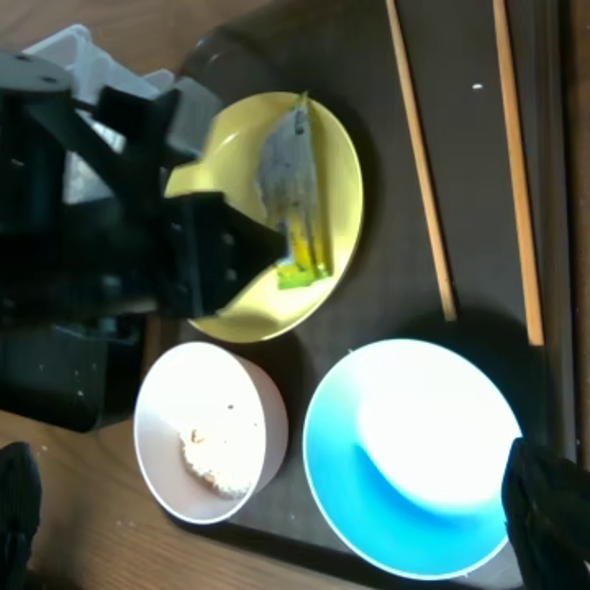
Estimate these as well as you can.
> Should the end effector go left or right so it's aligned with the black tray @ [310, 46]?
Pretty sure it's right.
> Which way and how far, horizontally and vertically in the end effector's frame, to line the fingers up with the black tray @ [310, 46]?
It's 35 mm right and 74 mm up.
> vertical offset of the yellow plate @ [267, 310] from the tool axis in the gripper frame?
Move the gripper 102 mm down.
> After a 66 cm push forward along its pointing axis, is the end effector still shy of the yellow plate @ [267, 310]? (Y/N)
N
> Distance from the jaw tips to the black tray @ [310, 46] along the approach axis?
About 365 mm.
